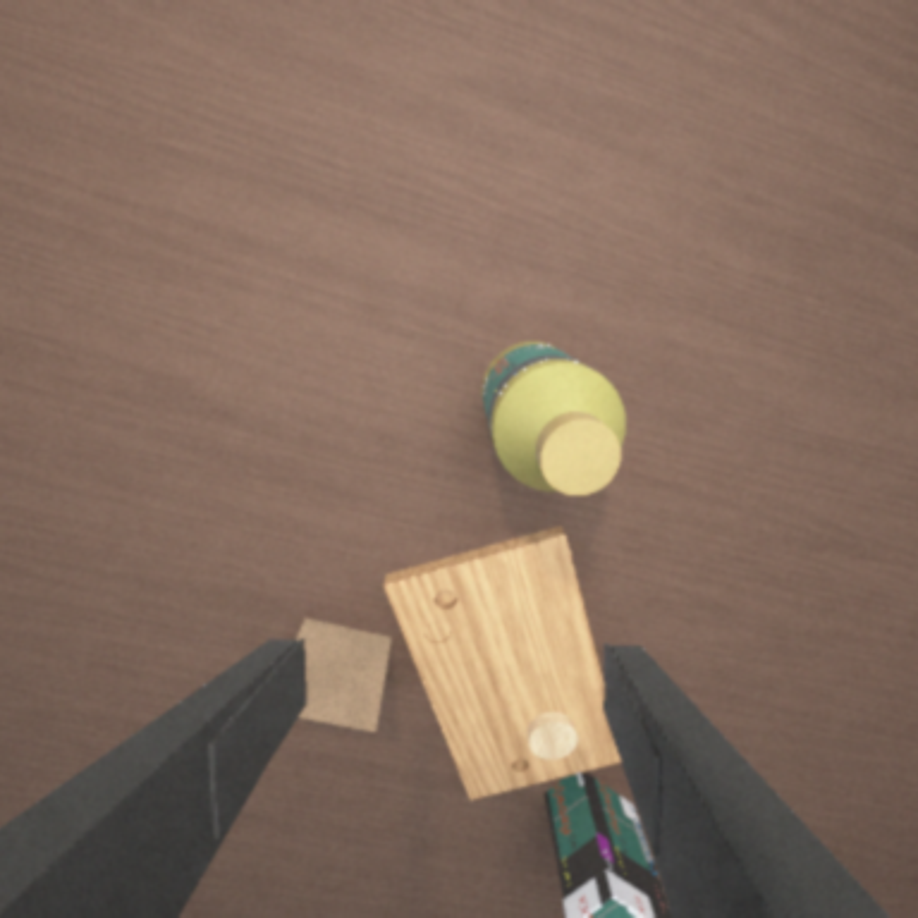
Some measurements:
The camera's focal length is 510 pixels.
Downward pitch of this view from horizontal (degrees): 71
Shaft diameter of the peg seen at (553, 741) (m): 0.04
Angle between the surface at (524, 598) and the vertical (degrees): 90
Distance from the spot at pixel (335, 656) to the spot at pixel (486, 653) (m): 0.10
